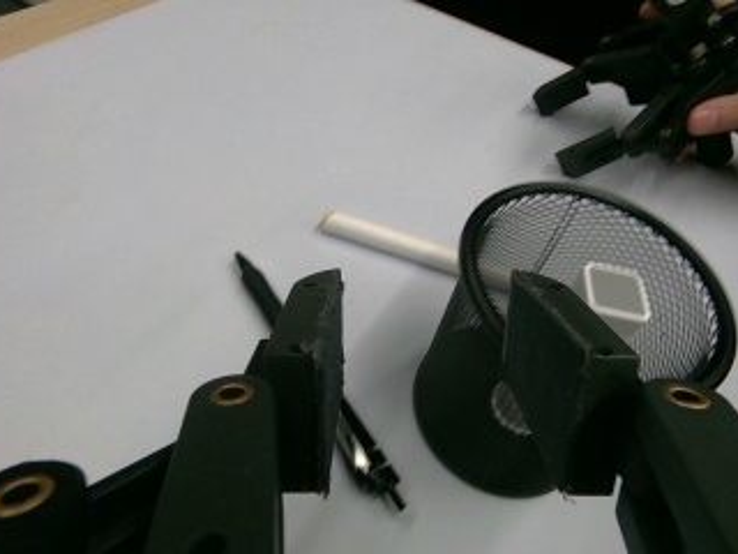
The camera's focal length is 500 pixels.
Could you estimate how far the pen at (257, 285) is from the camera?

Approximately 24.9 cm

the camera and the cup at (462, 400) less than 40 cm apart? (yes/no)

Yes

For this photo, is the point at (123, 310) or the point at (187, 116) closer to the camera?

The point at (123, 310)

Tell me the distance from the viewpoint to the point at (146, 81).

Approximately 36.2 cm

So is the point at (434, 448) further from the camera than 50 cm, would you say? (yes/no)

No

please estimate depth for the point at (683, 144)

Approximately 31.3 cm

